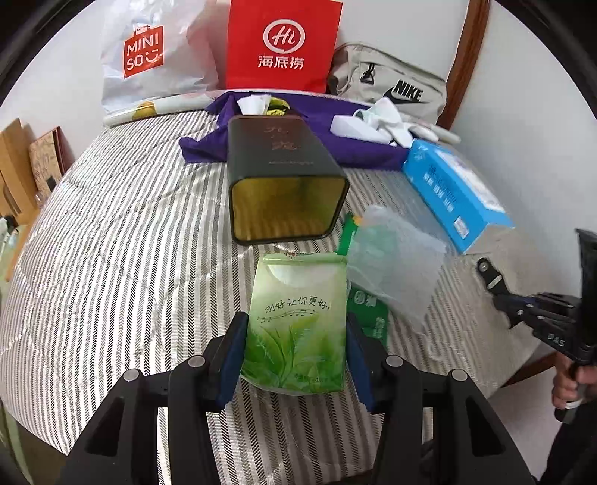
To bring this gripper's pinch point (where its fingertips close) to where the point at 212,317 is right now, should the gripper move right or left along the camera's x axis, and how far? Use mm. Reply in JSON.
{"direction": "left", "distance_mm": 52}

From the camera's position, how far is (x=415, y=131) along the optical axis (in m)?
0.31

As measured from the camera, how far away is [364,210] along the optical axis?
8.76 inches

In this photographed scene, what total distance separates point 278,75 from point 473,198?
1.442 feet

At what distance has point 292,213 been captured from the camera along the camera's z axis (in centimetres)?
15.9

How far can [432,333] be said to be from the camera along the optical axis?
152 mm

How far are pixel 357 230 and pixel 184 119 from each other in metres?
0.36

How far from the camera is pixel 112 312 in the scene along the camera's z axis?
12.3 centimetres

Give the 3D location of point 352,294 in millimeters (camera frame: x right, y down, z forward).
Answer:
(41, 25, 159)

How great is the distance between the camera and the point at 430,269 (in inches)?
7.48

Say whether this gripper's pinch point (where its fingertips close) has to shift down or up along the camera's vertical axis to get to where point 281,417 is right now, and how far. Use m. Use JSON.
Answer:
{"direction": "down", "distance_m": 0.056}

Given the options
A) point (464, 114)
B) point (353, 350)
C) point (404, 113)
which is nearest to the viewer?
point (353, 350)

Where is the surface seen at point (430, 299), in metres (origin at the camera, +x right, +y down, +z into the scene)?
(0.117, 0.035, 0.170)

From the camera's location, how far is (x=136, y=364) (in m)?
0.11

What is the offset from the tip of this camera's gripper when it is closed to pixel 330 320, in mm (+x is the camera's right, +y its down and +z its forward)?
(17, -6, -26)

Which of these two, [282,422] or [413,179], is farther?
[413,179]

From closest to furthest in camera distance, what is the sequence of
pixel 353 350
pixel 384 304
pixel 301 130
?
pixel 353 350
pixel 384 304
pixel 301 130

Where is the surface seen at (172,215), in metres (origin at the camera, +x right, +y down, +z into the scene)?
(-0.110, -0.039, 0.184)

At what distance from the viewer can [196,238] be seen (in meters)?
0.17

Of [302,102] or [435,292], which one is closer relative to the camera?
[435,292]

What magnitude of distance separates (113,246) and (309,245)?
17.2 centimetres

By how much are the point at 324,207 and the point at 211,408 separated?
5.58 inches

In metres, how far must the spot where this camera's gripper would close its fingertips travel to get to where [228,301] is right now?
0.05

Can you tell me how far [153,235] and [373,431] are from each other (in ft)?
0.72

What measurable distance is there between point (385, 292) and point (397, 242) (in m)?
0.06

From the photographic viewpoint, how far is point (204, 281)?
0.15 metres

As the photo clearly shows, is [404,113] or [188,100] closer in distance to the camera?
[188,100]
